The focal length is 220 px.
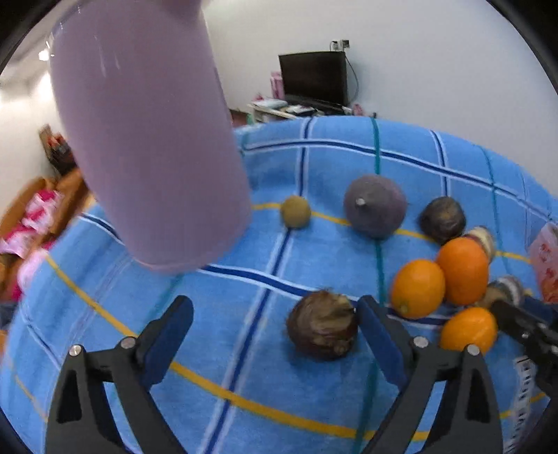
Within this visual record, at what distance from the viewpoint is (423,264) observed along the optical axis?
10.7cm

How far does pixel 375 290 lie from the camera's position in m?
0.130

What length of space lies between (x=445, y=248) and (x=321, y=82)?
175.0 centimetres

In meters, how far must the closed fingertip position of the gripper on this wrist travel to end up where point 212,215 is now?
0.071

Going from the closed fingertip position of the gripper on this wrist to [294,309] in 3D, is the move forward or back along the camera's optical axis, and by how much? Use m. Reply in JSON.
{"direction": "back", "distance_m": 0.018}

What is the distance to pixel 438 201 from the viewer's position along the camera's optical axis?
145mm

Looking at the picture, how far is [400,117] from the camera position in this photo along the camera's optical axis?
3.492 feet

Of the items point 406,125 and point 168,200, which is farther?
point 406,125

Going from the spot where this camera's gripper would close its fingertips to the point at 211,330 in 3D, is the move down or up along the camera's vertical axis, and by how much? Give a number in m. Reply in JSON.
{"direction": "down", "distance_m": 0.024}

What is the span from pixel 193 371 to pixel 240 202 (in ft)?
0.439

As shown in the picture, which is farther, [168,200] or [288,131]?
[288,131]

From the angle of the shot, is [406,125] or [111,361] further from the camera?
[406,125]

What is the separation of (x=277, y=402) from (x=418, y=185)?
215mm

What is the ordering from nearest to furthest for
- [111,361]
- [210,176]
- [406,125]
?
[111,361] → [210,176] → [406,125]

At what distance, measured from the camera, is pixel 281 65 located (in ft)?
4.977

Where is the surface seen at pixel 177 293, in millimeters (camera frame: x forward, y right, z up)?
(150, -73, -42)

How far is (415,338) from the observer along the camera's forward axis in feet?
0.211

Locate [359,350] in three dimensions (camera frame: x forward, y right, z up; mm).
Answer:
(104, 50, -65)

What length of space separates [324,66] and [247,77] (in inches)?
66.94

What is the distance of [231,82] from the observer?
2.850 m

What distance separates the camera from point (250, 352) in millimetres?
112

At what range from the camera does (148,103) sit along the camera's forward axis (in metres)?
0.084

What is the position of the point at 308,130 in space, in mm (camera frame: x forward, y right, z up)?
(210, 40, 119)

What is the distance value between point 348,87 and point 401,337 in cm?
179.1

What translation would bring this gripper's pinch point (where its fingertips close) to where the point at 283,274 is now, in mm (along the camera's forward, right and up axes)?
(19, 8, 10)

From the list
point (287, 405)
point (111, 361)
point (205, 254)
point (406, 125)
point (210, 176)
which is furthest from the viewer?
point (406, 125)

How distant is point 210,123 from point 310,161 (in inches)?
4.46
